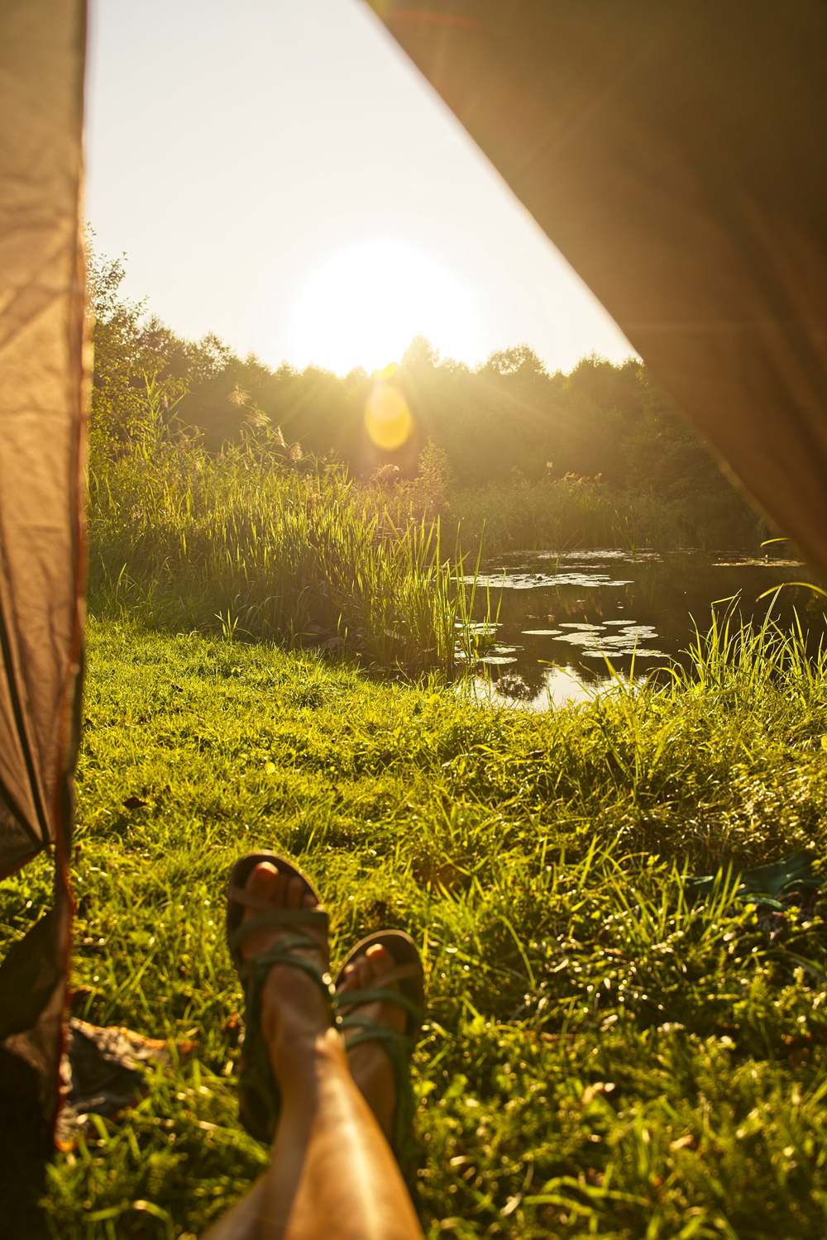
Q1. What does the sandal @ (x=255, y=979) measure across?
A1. 7.8 cm

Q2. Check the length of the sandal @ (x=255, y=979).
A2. 25.0 cm

